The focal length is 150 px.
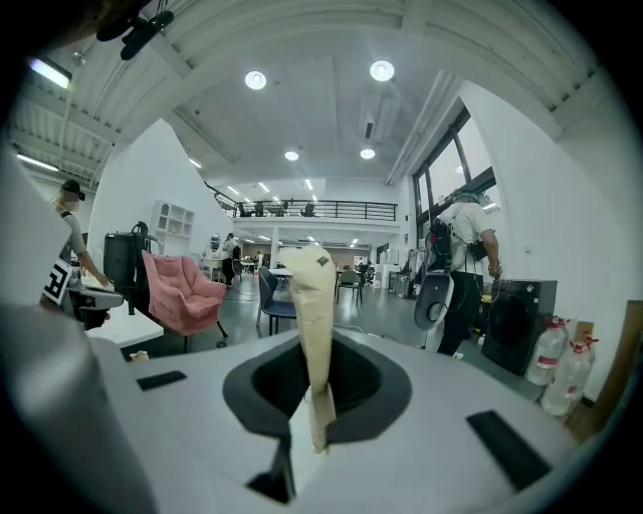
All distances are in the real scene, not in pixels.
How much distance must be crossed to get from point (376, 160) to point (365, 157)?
968mm

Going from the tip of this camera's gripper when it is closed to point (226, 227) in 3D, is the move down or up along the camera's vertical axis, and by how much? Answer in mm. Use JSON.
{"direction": "up", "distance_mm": 958}

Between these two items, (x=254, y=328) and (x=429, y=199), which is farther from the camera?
(x=429, y=199)

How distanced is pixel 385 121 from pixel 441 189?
97.77 inches

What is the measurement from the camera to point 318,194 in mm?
7348

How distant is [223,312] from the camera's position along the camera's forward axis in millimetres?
2057

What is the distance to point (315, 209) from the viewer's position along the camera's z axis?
6562 mm

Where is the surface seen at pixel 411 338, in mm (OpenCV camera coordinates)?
(1142, 1063, 1600)

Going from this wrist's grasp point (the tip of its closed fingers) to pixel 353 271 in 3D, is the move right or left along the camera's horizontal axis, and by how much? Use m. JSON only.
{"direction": "right", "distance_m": 0.681}

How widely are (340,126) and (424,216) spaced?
4105mm

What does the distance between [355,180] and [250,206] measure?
16.571ft

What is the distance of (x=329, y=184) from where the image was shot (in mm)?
6405

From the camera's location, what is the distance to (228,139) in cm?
464.2

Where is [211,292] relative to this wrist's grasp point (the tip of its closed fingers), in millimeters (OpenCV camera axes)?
(-1091, 327, 1194)

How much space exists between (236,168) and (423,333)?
9.056m

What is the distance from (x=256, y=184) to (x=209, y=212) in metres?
4.856

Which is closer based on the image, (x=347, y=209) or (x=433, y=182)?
(x=433, y=182)

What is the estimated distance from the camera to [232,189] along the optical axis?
7.771 metres

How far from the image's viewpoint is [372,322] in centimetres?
218.6

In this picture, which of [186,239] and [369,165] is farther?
[369,165]

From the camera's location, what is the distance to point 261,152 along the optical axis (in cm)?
549.2

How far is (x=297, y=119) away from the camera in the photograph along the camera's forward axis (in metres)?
4.070

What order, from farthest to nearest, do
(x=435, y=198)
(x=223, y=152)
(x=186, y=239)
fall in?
1. (x=223, y=152)
2. (x=435, y=198)
3. (x=186, y=239)

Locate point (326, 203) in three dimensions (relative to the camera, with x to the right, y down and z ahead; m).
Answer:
(0.218, -2.252, 6.382)

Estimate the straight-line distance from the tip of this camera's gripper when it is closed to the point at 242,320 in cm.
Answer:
228.0

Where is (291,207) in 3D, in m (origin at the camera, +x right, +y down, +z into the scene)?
(-1.356, -2.217, 6.786)

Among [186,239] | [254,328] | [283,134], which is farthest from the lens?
[283,134]
